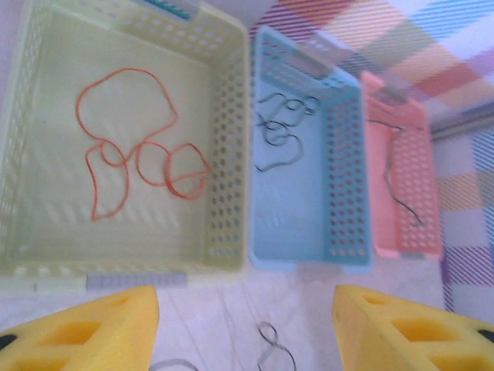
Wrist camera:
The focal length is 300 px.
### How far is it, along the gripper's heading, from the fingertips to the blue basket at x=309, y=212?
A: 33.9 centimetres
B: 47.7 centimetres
A

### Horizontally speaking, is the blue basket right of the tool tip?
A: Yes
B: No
A

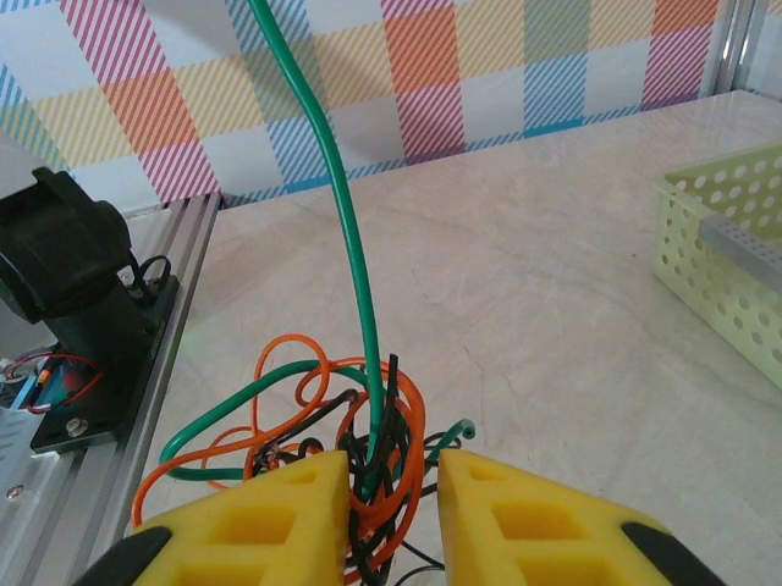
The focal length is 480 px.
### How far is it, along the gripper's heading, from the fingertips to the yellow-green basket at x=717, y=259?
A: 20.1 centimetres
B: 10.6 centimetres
A

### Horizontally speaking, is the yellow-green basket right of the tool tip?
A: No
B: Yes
B

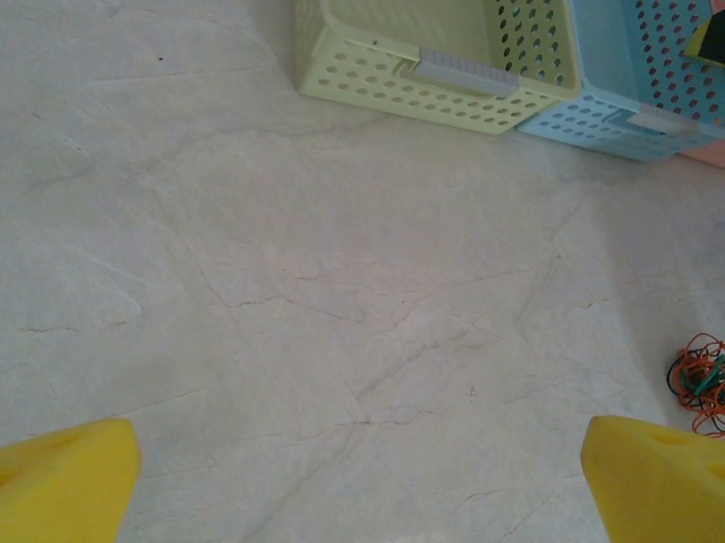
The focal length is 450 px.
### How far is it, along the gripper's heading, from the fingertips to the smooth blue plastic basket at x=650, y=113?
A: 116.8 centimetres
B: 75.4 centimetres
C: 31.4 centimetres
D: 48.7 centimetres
C

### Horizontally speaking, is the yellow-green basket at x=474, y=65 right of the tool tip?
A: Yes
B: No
A

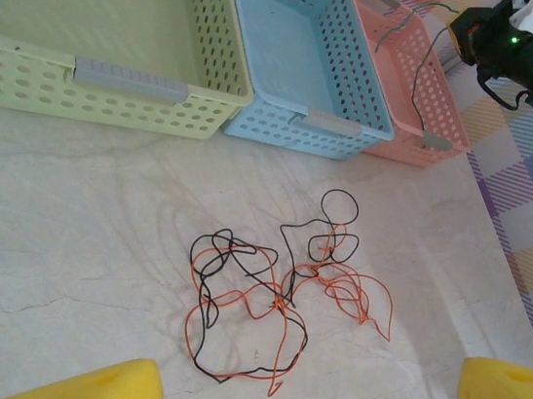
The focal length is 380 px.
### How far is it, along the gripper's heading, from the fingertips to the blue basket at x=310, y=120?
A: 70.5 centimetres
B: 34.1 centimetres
B

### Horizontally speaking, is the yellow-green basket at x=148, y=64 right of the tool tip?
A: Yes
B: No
B

